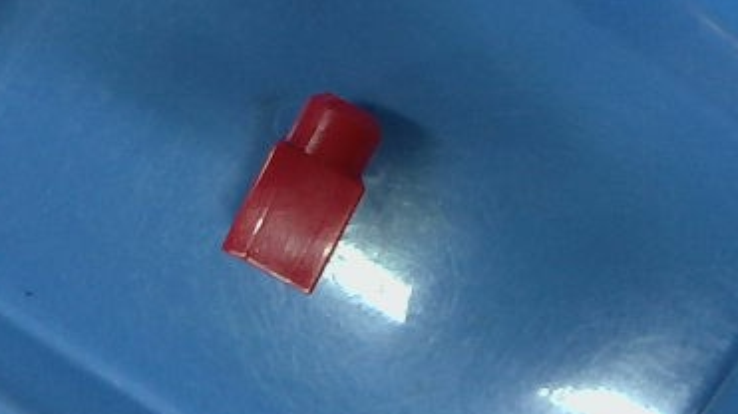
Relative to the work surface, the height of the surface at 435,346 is 0 mm.
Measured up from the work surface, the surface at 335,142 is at 27 mm.
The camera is 309 mm above the work surface.
